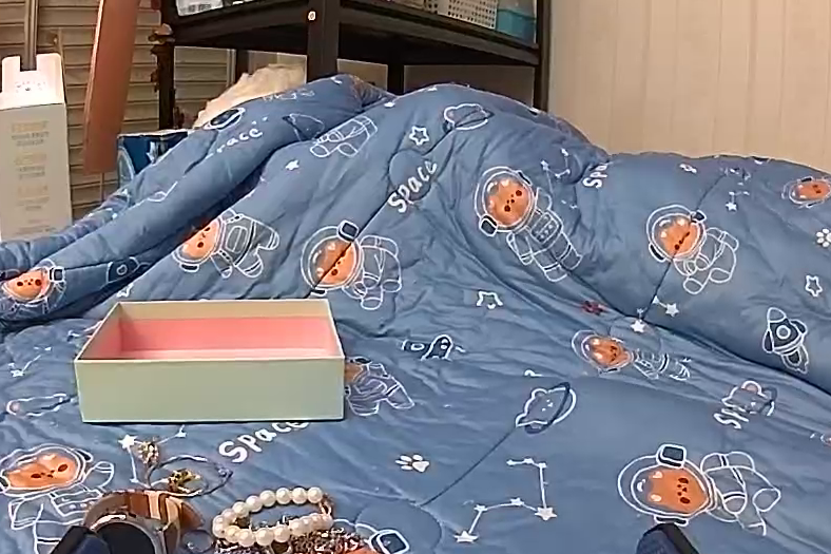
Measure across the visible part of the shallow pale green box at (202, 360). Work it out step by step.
Real size: about 19.4 cm
Edges: (75, 362), (343, 359)
Size in pixels = sqrt((343 - 75)^2 + (362 - 359)^2) = 268 px
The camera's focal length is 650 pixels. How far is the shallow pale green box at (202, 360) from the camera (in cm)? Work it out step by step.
Distance from the camera = focal length * real size / size in pixels = 650 * 19.4 / 268 = 47.1 cm
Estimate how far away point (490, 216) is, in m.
0.670
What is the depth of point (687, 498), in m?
0.373
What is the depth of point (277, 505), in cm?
37.2
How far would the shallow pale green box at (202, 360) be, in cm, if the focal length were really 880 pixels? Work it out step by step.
Distance from the camera = focal length * real size / size in pixels = 880 * 19.4 / 268 = 63.7 cm
